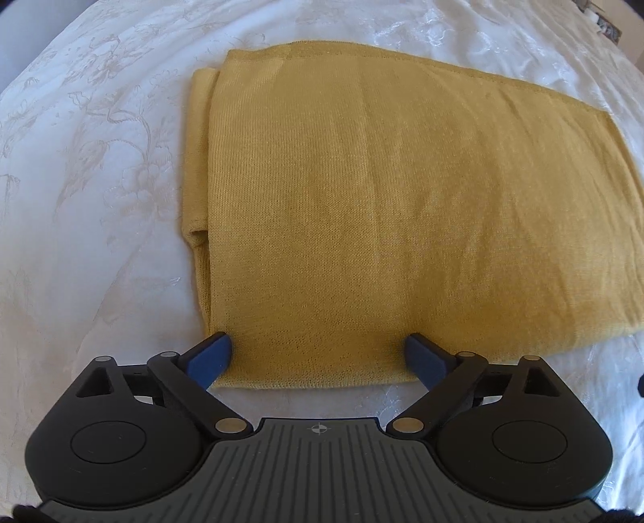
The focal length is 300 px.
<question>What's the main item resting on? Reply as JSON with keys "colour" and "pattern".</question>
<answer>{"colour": "white", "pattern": "floral"}</answer>
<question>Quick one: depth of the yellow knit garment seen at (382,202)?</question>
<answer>154 mm</answer>
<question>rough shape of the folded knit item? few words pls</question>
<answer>roughly rectangular</answer>
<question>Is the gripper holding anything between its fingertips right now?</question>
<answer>No, the fingers are apart and not gripping anything.</answer>
